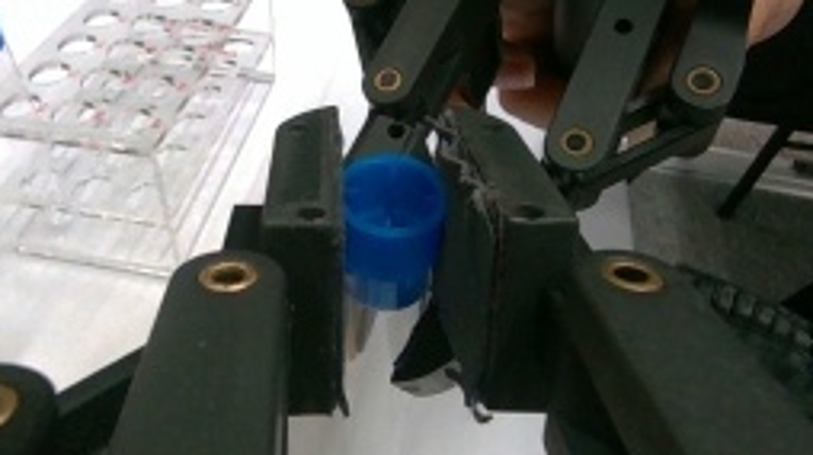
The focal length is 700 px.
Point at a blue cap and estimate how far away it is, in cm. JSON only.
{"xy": [392, 184], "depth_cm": 9.0}
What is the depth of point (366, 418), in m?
0.110
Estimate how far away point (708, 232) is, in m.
1.193
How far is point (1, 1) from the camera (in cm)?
49.3
